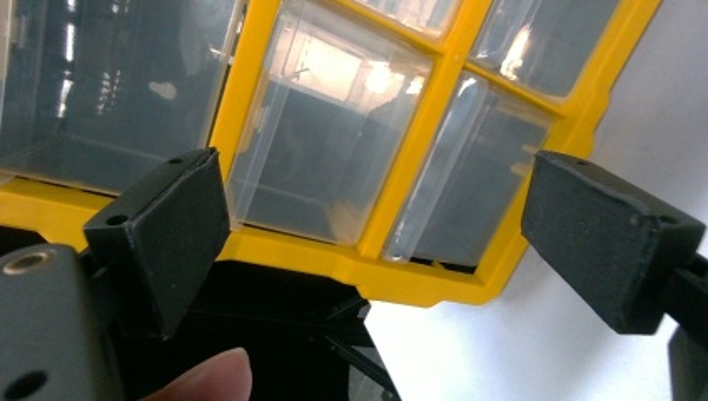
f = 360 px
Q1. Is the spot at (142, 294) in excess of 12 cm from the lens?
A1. no

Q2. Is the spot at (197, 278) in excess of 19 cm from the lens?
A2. no

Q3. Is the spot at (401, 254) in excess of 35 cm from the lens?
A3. no

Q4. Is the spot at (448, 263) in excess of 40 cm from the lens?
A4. no

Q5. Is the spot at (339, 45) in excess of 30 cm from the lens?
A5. no

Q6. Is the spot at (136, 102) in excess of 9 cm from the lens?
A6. yes

